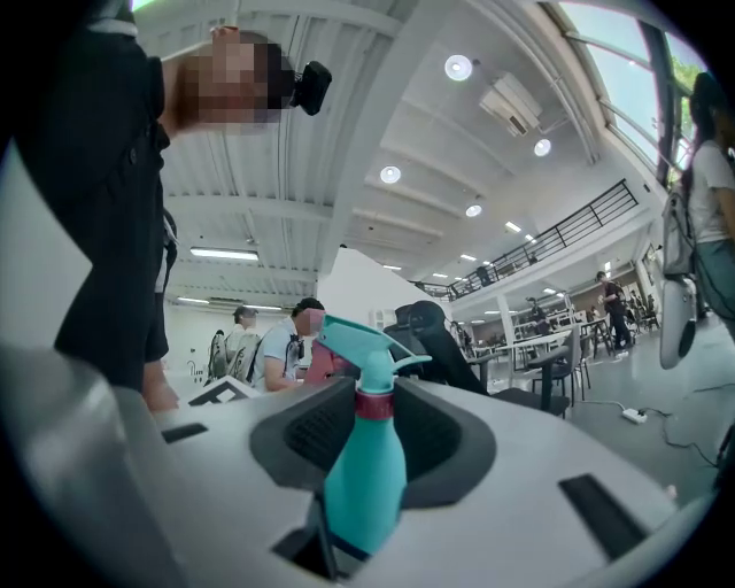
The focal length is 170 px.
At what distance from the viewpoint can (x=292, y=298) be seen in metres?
4.875

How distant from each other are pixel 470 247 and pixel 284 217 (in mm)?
6810

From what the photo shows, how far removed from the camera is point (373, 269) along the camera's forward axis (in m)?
4.583

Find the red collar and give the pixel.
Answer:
(376, 402)

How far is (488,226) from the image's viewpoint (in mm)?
5712

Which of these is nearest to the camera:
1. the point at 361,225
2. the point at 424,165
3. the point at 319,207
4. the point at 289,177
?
the point at 289,177

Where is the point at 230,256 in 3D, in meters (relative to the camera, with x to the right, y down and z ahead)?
(-2.241, -0.570, 2.234)

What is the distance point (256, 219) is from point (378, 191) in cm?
428.1

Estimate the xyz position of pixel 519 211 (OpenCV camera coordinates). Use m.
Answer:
(4.945, -2.757, 4.535)

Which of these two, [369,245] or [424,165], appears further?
[369,245]

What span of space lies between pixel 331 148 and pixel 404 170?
4.231 meters

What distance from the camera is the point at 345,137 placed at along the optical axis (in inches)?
49.05

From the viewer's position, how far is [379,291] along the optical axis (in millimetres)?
4392

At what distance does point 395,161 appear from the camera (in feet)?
14.093

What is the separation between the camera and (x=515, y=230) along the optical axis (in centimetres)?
561.9

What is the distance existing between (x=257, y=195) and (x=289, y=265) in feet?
6.013

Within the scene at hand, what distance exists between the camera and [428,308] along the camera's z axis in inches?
31.87

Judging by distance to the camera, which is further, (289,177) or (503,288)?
(503,288)
